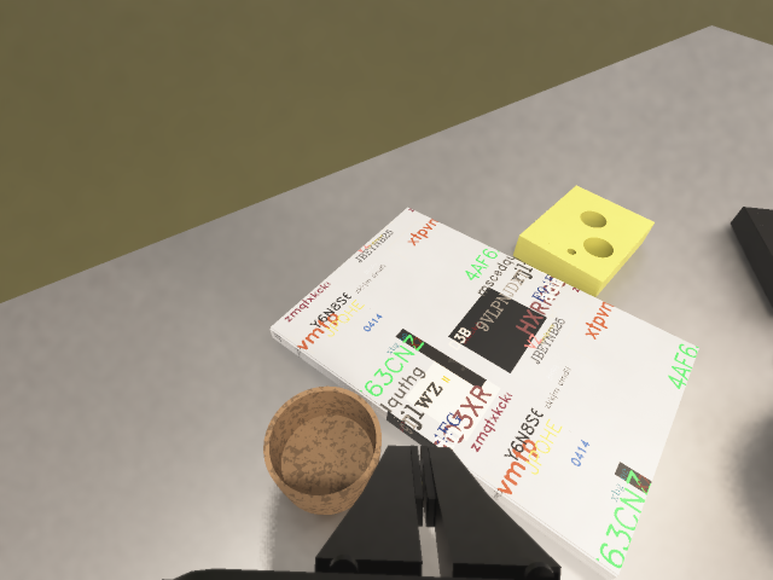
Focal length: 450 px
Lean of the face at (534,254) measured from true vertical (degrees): 0°
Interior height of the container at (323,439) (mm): 27 mm
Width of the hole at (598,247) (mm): 23 mm
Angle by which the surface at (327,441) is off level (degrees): 0°
